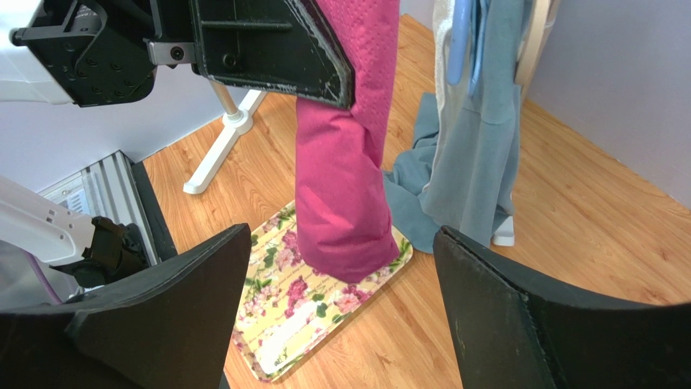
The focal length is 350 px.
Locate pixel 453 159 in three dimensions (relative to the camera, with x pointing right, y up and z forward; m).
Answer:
(0.115, 0.035, 0.355)

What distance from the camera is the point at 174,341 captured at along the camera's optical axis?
86 millimetres

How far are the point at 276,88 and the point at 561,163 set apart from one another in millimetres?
600

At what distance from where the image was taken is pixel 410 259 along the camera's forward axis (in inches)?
21.50

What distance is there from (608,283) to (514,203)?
166 millimetres

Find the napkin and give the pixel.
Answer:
[345,195]

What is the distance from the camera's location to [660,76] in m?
0.462

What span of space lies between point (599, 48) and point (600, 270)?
325mm

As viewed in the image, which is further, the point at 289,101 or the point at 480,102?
the point at 289,101

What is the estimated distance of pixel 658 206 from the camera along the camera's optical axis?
1.725 ft

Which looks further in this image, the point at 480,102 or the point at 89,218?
the point at 89,218

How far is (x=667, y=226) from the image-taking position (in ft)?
1.671

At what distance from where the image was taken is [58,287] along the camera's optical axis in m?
0.618

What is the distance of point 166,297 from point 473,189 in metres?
0.278

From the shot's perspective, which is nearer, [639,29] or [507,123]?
[507,123]

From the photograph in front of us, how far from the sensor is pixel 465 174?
1.158 feet

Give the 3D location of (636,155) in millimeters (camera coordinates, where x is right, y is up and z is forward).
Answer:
(467, 59, 544)

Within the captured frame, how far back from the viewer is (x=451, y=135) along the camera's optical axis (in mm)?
343
